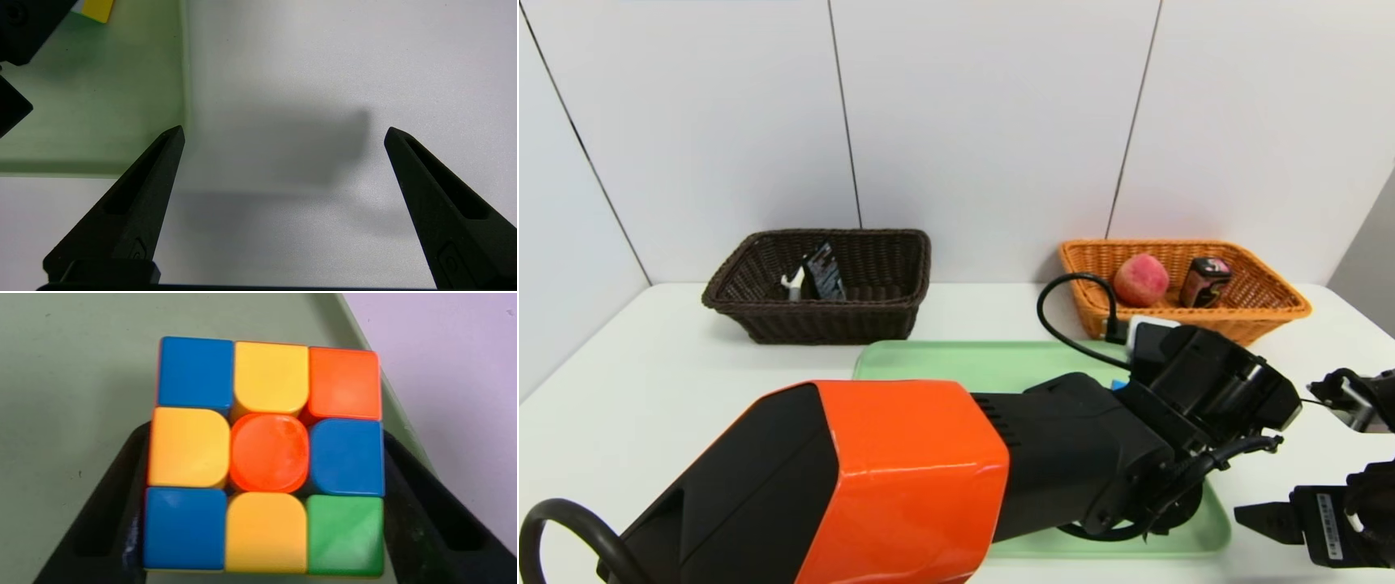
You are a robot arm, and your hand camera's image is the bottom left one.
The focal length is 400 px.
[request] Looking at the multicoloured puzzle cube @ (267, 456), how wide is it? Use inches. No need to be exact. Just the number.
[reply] 2
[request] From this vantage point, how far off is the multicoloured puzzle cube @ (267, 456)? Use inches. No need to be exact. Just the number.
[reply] 4
